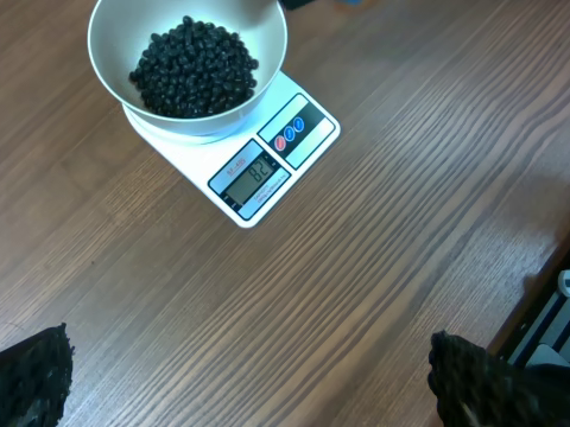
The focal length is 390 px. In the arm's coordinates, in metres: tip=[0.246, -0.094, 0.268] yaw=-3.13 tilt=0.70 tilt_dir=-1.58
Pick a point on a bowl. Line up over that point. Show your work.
Bowl: at (127, 19)
Where the gripper would land: (252, 320)
Gap right in the picture ≈ -0.119 m
Gap up in the picture ≈ 0.267 m
Picture right, in the arm's axes = (cos(yaw), sin(yaw)) = (cos(-3.13), sin(-3.13)) = (-1.000, -0.012)
Picture up, in the arm's axes = (-sin(yaw), cos(yaw)) = (0.012, -1.000)
Move = gap right × picture right + gap up × picture up = -0.119 × (-1.000, -0.012) + 0.267 × (0.012, -1.000) = (0.122, -0.266) m
New position = tip + move = (0.246, -0.094) + (0.122, -0.266) = (0.368, -0.360) m
Distance to move = √(0.122² + (-0.266)²) = 0.293 m
Lined up to begin with (within 0.02 m)? 0.293 ≥ 0.02, so no
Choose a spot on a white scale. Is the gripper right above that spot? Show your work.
White scale: at (246, 167)
Where the gripper would land: (252, 320)
Gap right in the picture ≈ -0.008 m
Gap up in the picture ≈ 0.146 m
Picture right, in the arm's axes = (cos(yaw), sin(yaw)) = (cos(-3.13), sin(-3.13)) = (-1.000, -0.012)
Picture up, in the arm's axes = (-sin(yaw), cos(yaw)) = (0.012, -1.000)
Move = gap right × picture right + gap up × picture up = -0.008 × (-1.000, -0.012) + 0.146 × (0.012, -1.000) = (0.010, -0.146) m
New position = tip + move = (0.246, -0.094) + (0.010, -0.146) = (0.256, -0.240) m
Distance to move = √(0.010² + (-0.146)²) = 0.146 m
Lined up (within 0.02 m)? 0.146 ≥ 0.02, so no
